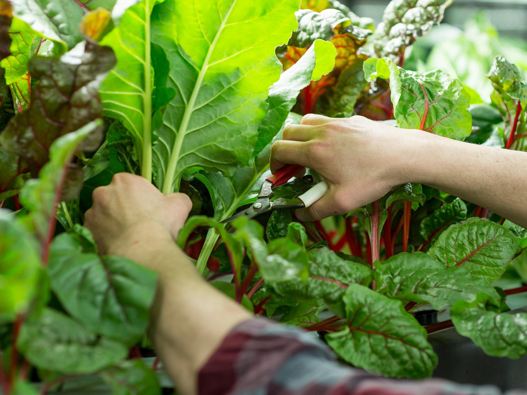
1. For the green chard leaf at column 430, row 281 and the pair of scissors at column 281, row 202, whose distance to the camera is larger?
The pair of scissors.
